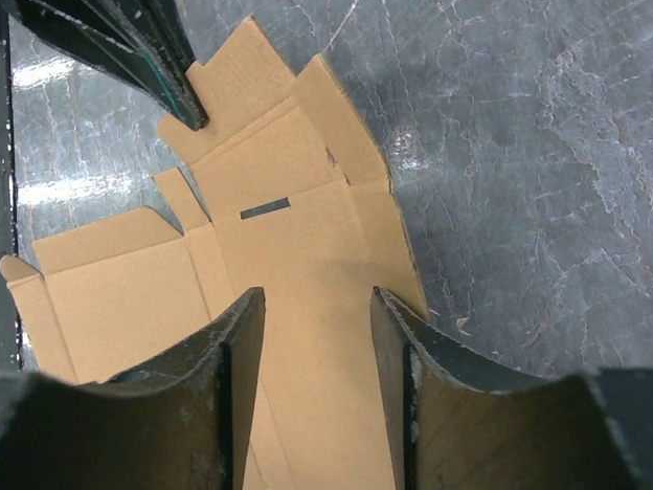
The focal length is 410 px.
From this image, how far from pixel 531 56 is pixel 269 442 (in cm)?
29.4

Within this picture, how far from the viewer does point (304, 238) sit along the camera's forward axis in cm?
18.0

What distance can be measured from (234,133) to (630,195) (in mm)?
218

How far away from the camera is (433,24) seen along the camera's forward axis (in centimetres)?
26.0

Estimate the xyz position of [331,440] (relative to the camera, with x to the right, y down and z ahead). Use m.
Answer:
(0.003, 0.108, 0.226)

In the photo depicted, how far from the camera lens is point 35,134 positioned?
0.35 m

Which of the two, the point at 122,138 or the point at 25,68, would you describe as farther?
the point at 25,68

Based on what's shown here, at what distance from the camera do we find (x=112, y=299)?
0.29 meters

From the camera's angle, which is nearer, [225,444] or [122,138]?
[225,444]

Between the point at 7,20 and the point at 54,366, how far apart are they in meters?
0.31

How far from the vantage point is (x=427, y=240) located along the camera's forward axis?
260mm

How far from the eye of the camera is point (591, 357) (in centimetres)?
23.4

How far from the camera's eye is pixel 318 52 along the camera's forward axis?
0.28 metres

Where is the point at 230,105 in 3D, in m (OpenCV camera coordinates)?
(-0.040, -0.059, 0.171)

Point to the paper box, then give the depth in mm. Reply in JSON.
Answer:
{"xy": [294, 205], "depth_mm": 177}

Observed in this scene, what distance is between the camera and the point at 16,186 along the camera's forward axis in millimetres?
357

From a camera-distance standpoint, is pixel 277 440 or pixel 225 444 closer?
pixel 225 444

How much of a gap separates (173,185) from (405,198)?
5.78 inches
